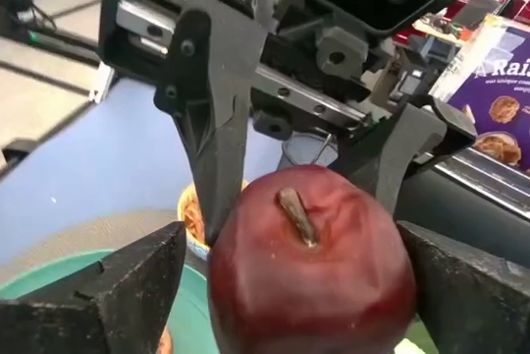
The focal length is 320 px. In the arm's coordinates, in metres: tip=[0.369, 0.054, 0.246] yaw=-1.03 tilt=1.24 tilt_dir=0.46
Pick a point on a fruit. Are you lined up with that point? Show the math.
Fruit: at (312, 286)
Spot straight below the gripper: (287, 232)
Offset right in the picture ≈ -0.001 m
Offset up in the picture ≈ -0.031 m
Picture right, in the arm's axes = (cos(yaw), sin(yaw)) = (cos(-1.03), sin(-1.03)) = (0.515, -0.857)
Picture up, in the arm's axes = (-sin(yaw), cos(yaw)) = (0.857, 0.515)
Move = offset right × picture right + offset up × picture up = -0.001 × (0.515, -0.857) + (-0.031) × (0.857, 0.515) = (-0.027, -0.015) m
Goal = tip + move = (0.369, 0.054) + (-0.027, -0.015) = (0.342, 0.039) m
Length of the move = √((-0.027)² + (-0.015)²) = 0.031 m
Lined up (within 0.02 m)? 0.031 ≥ 0.02, so no
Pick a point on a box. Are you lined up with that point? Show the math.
Box: at (503, 82)
Spot straight below the gripper: (287, 232)
Offset right in the picture ≈ 0.289 m
Offset up in the picture ≈ 0.286 m
Picture right, in the arm's axes = (cos(yaw), sin(yaw)) = (cos(-1.03), sin(-1.03)) = (0.515, -0.857)
Picture up, in the arm's axes = (-sin(yaw), cos(yaw)) = (0.857, 0.515)
Move = offset right × picture right + offset up × picture up = 0.289 × (0.515, -0.857) + 0.286 × (0.857, 0.515) = (0.394, -0.100) m
Goal = tip + move = (0.369, 0.054) + (0.394, -0.100) = (0.763, -0.046) m
Length of the move = √(0.394² + (-0.100)²) = 0.406 m
Lined up (within 0.02 m)? 0.406 ≥ 0.02, so no
